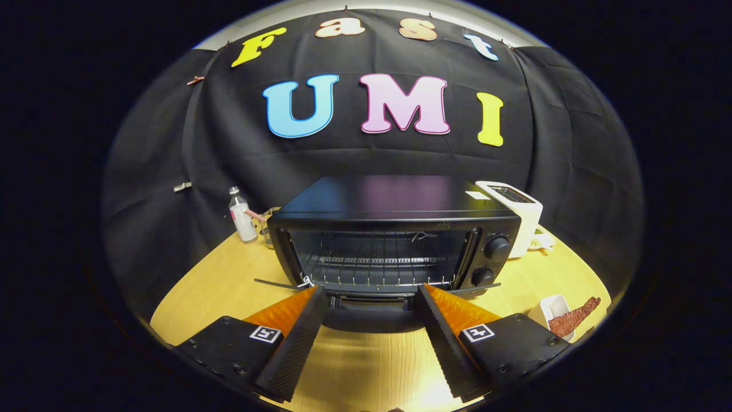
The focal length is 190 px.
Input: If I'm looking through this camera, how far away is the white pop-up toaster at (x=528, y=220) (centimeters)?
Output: 31.7 cm
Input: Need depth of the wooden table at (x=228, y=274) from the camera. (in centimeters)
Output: 35.0 cm
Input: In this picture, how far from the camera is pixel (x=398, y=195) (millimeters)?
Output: 270 mm
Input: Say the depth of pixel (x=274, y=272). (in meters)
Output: 0.375 m
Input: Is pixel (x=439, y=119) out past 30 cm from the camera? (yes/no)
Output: yes
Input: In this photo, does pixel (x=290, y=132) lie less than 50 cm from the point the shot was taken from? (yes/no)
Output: no
